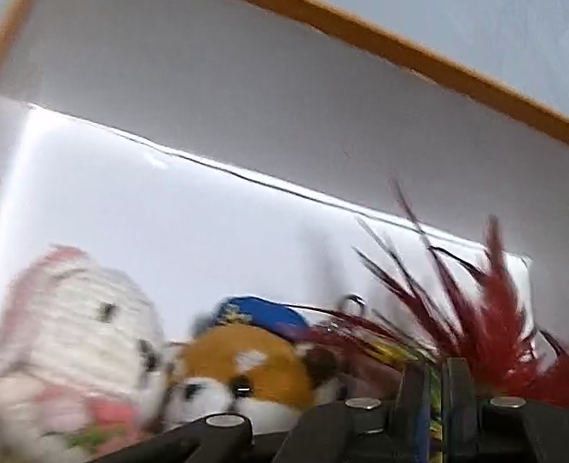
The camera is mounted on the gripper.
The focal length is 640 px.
The actual distance between the surface at (218,92) and the surface at (289,350) is close to 11.5 centimetres.
The surface at (437,0) is more remote from the camera than the surface at (233,293) by 17.5 centimetres.
In camera coordinates, the surface at (107,57) has a depth of 25.5 centimetres.
From the lens, the surface at (367,435) is about 10.4 centimetres away.
Depth-wise, of the surface at (6,412) and the surface at (218,92), the nearer is the surface at (6,412).
Straight-line distance, the surface at (233,293) to the surface at (367,435): 18.9 centimetres.
